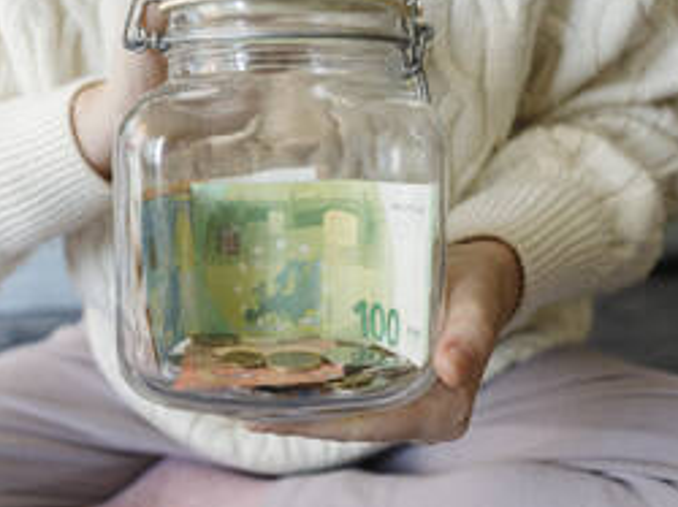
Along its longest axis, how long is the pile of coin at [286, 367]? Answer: 9.4 cm
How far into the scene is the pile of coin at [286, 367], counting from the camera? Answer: 47.6 cm
